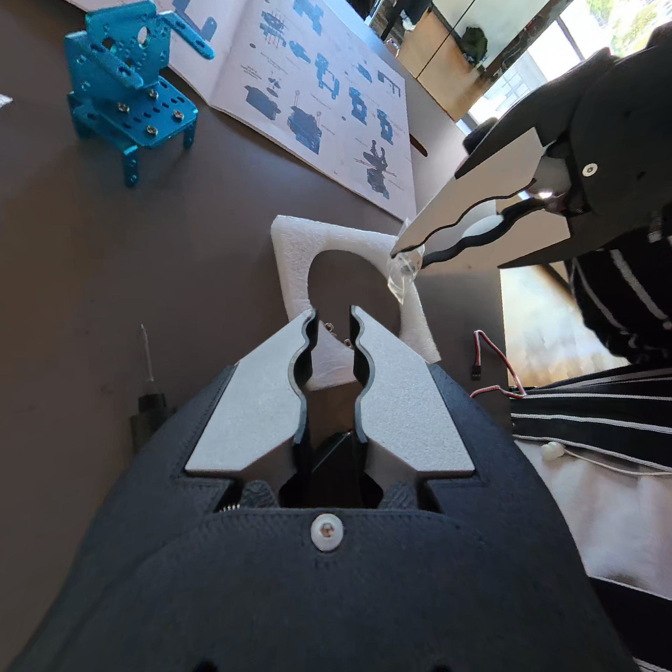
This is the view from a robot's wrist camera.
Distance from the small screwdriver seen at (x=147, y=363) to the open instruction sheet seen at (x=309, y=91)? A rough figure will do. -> That's roughly 29 cm.
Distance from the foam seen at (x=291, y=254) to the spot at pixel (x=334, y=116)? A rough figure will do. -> That's roughly 19 cm.
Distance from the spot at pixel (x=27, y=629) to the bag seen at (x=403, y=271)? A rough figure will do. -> That's roughly 23 cm.
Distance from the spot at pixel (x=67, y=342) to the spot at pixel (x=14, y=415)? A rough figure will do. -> That's roughly 3 cm.
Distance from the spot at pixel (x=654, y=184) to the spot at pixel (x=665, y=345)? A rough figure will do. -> That's roughly 21 cm.
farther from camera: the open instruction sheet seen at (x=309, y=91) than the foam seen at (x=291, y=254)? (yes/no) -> yes
